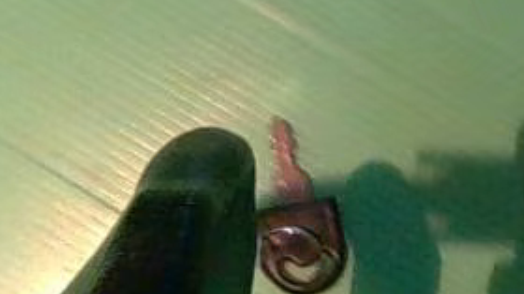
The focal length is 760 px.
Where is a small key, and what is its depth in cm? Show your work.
Location: (304, 249)
Opposite edges: (268, 208), (338, 204)
Span in the image = sqrt((338 - 268)^2 + (208 - 204)^2) = 70 px
Physical span ≈ 1.6 cm
Depth = focal length * physical span / span in the image = 760 * 1.6 / 70 = 17.4 cm
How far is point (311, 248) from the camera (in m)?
0.172
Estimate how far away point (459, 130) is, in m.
0.183
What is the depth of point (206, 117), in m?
0.182
